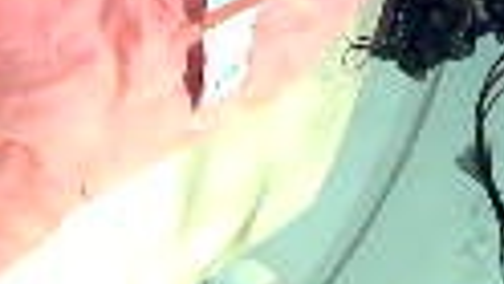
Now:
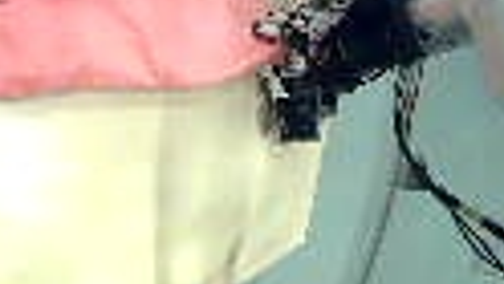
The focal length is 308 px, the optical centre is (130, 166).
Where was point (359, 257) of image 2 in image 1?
[360, 213]
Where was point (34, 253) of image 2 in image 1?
[91, 256]
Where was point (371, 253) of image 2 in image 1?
[372, 211]
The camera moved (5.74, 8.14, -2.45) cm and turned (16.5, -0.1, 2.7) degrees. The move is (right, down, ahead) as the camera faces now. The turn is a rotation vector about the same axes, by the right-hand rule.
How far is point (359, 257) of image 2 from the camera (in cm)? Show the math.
In image 1: (360, 213)
Lens distortion: too large to triangulate
Depth ≈ 95.3 cm
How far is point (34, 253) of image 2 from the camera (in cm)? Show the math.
In image 1: (91, 256)
Lens distortion: small
Corrected for the turn = (91, 256) rotated by (-16.5, 0.1, -2.7) degrees = (93, 366)
Shift in y = 366 − 253 = 113 px
Pixels from centre = 366 − 166 = 200 px
Depth = (focal length × move down − pixels from centre × move ahead) / shift = (308 × 8.14 − 200 × (-2.45)) / 113 = (2507.12 − (-490)) / 113 = 2997.12 / 113 = 26.5 cm
